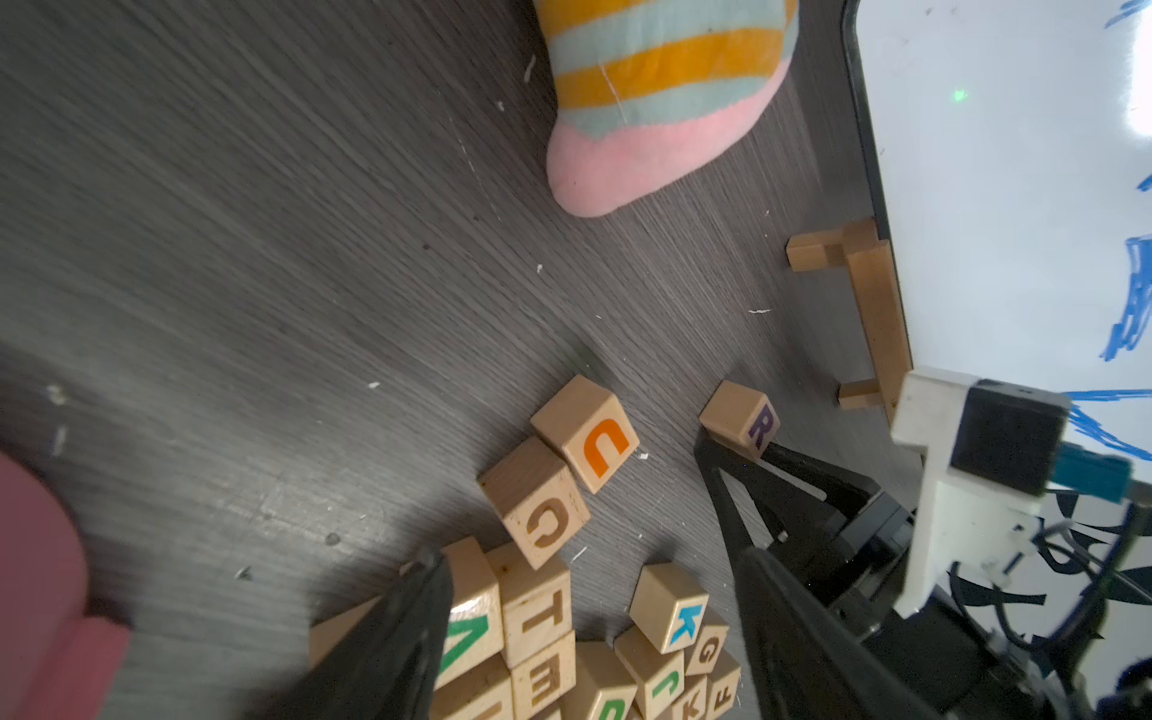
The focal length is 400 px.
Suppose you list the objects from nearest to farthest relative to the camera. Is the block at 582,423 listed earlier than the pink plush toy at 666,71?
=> no
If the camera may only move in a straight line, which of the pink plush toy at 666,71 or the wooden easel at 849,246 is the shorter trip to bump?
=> the pink plush toy
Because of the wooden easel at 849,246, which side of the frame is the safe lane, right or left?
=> left
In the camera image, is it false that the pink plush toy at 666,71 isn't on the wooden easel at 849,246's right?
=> no
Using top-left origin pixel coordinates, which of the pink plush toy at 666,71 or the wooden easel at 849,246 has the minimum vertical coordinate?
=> the pink plush toy
